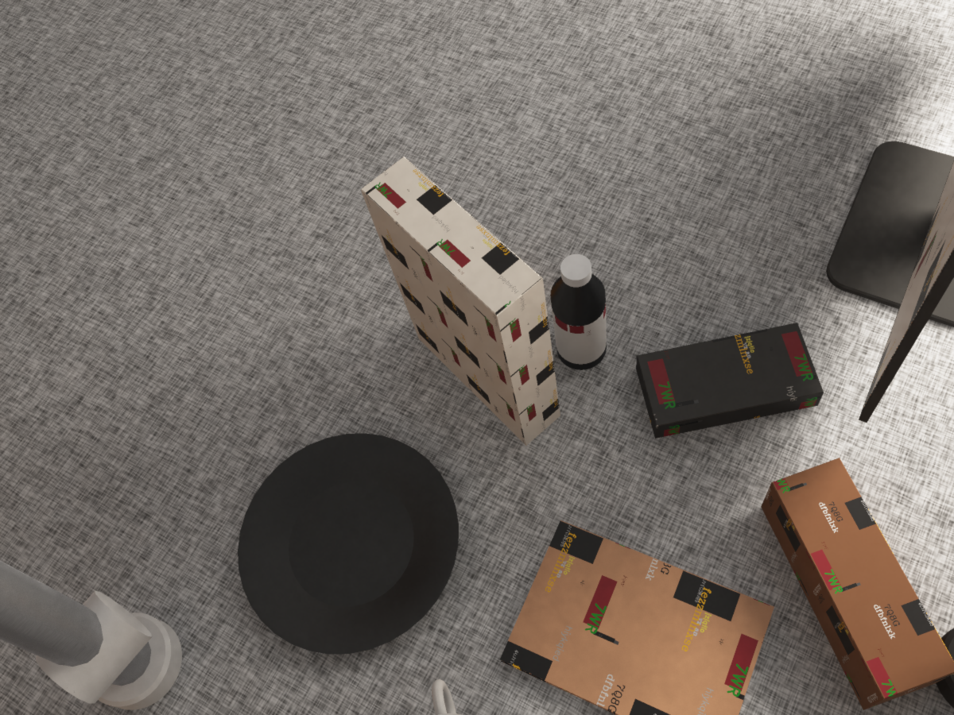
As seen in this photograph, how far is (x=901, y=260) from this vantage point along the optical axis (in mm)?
1055

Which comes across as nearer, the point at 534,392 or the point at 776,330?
the point at 534,392

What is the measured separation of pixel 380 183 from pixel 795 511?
1.598ft

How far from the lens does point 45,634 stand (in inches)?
31.34

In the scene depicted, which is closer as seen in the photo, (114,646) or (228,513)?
(114,646)

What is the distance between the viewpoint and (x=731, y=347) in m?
1.007

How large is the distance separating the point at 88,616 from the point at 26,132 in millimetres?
794

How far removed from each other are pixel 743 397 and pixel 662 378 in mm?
85

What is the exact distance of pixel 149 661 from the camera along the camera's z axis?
93.2cm

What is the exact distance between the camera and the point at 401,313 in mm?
1121

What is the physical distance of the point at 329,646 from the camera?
93.4 centimetres

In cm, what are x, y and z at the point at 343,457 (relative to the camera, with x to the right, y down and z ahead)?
(-14.6, 11.0, 103.1)

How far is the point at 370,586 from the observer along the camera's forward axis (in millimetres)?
971

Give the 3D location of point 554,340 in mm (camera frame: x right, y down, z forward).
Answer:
(88, -19, 1078)

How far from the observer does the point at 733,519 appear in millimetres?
958

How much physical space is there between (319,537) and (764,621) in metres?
0.456

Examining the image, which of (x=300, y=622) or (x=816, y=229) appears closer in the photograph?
(x=300, y=622)

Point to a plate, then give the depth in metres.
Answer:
[348, 543], 0.995 metres
